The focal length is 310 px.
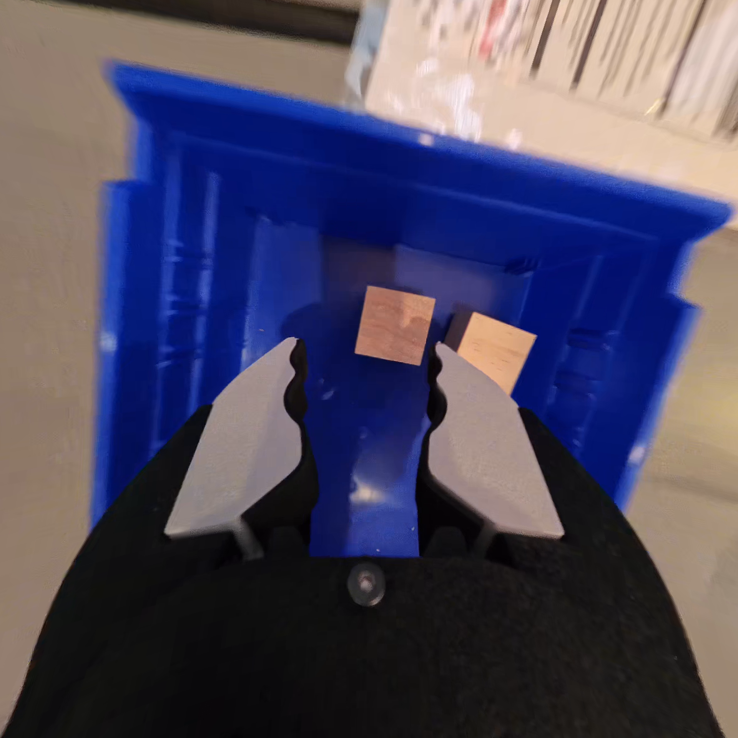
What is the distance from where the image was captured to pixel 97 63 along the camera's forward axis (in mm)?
184

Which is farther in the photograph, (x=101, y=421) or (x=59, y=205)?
(x=59, y=205)

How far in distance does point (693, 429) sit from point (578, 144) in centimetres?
21.8

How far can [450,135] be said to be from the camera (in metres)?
0.102

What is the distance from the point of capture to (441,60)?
0.603 ft

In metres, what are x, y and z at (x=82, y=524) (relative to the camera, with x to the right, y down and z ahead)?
(-0.219, 0.119, 0.237)

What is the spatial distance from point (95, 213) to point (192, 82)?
15.8 centimetres

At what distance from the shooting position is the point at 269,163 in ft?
0.433

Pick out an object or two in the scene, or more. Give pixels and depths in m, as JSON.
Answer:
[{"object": "paler wooden cube", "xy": [495, 351], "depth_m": 0.176}, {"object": "blue bin", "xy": [191, 303], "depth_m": 0.152}, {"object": "brown wooden cube", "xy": [394, 324], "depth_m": 0.164}]

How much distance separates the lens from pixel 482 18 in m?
0.180

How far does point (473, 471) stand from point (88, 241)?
268 millimetres

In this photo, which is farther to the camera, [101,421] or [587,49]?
[587,49]

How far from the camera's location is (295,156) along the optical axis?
12.3cm

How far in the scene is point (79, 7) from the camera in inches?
7.06

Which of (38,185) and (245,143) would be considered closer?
(245,143)

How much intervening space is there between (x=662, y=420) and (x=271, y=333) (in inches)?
11.44

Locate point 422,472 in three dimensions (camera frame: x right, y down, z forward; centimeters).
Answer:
(1.3, 2.5, 7.5)

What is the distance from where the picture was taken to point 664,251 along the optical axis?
0.410 ft
